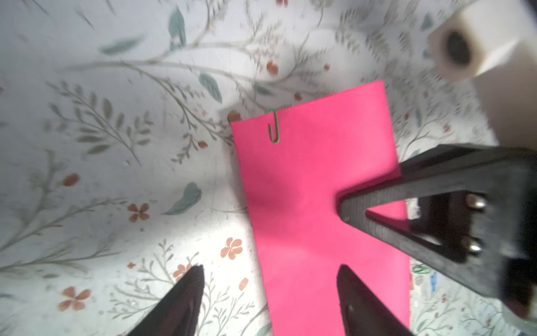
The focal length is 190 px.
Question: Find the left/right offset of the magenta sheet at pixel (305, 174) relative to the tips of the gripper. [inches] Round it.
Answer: 1 in right, more or less.

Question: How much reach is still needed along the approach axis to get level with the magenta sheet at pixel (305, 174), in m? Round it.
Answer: The magenta sheet at pixel (305, 174) is 0.04 m ahead.

